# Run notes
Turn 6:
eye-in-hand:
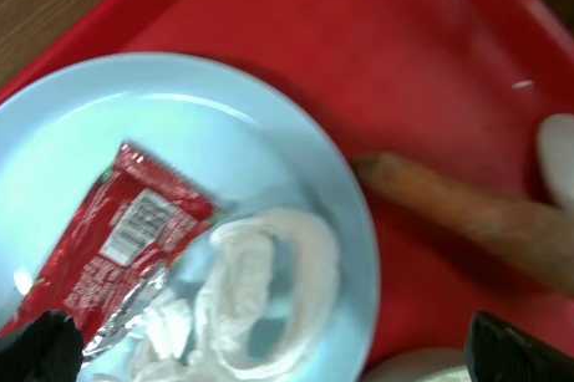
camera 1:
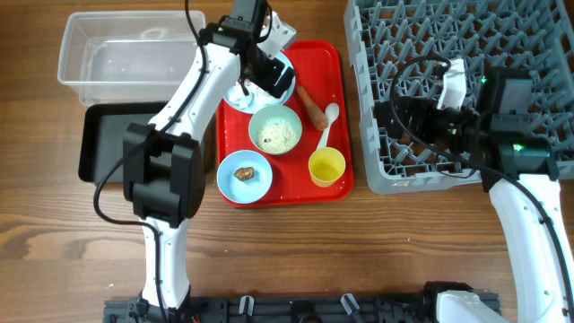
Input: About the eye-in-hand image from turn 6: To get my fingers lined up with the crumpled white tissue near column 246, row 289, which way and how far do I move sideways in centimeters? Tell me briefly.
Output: 1.1 cm left.
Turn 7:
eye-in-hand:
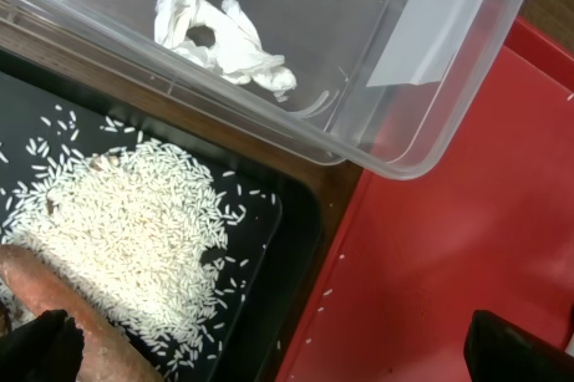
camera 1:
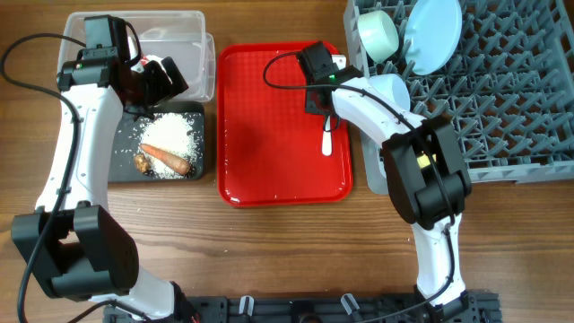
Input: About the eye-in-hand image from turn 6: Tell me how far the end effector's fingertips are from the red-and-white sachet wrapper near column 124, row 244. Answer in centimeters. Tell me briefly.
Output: roughly 9.7 cm
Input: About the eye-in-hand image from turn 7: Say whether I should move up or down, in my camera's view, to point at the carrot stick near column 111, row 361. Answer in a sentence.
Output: Shift down, then it points at the carrot stick near column 111, row 361.
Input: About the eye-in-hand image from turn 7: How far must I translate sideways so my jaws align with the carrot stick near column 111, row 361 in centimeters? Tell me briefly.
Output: For the carrot stick near column 111, row 361: 8.4 cm left.
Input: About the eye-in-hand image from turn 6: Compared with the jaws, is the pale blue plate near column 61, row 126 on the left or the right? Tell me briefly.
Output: Looks like left.
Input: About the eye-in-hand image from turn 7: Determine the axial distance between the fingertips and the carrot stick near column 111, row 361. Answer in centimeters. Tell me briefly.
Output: Estimated 7.8 cm.
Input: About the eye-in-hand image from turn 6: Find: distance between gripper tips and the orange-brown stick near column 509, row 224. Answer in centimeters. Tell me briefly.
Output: About 11.6 cm.
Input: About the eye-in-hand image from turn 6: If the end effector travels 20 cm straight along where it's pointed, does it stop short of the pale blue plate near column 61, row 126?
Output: Nope.
